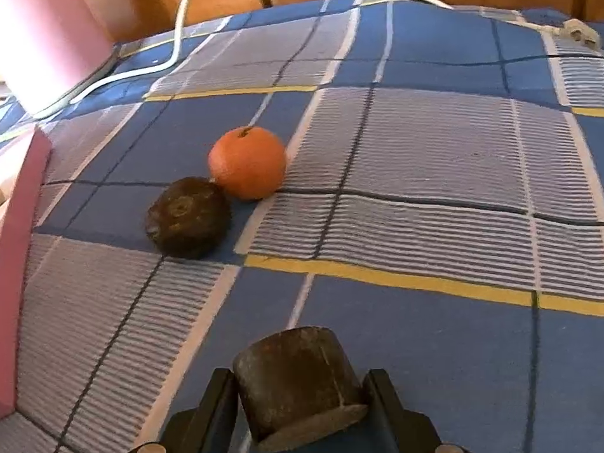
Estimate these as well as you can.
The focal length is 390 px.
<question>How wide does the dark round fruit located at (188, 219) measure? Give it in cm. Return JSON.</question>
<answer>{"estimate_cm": 4.1}</answer>
